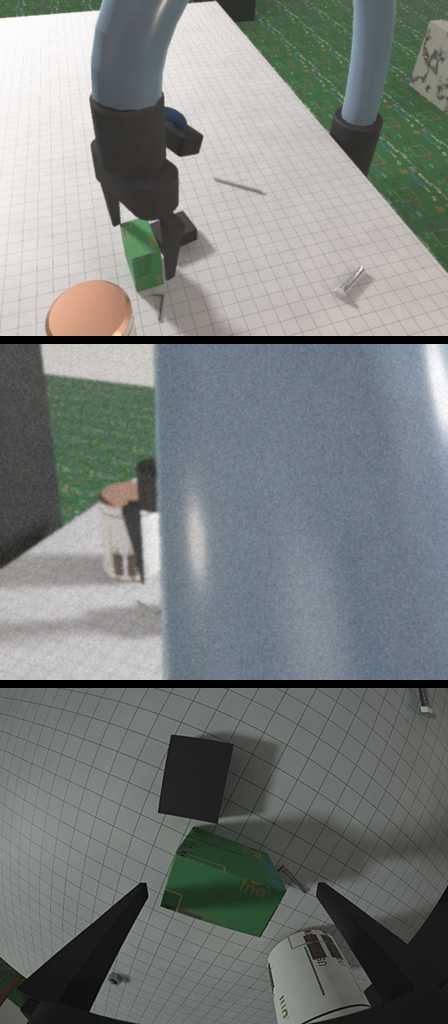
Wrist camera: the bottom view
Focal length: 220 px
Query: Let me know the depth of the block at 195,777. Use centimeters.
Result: 13.2 cm
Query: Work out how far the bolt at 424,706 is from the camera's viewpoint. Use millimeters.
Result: 112 mm
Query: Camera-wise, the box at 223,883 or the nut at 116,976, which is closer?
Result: the box
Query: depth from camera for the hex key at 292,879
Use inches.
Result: 6.9 in
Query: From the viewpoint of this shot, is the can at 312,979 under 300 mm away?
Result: yes
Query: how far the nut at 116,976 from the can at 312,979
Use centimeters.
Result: 21.7 cm
